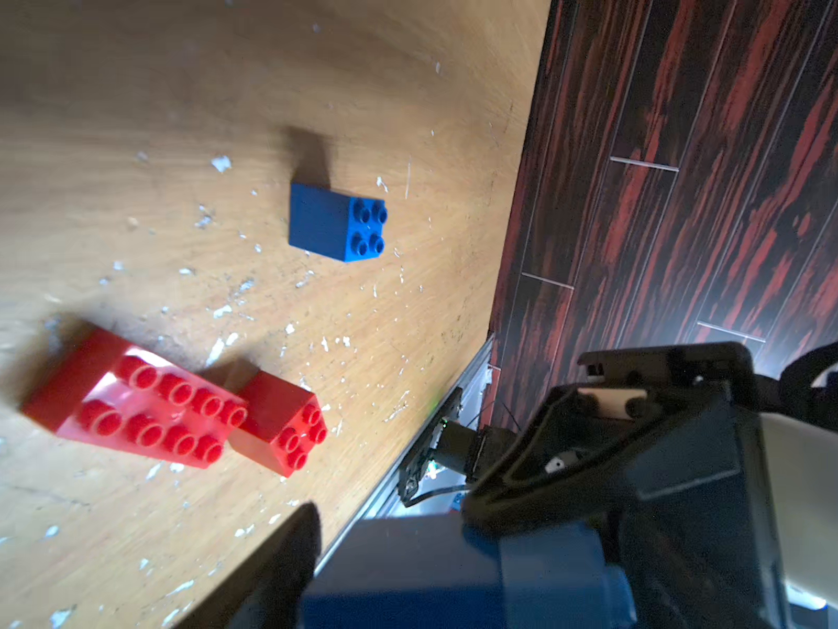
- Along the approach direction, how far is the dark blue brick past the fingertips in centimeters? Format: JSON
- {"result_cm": 12.3}
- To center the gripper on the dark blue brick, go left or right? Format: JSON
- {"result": "left"}
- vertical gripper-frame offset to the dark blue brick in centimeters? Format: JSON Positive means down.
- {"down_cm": -4.6}
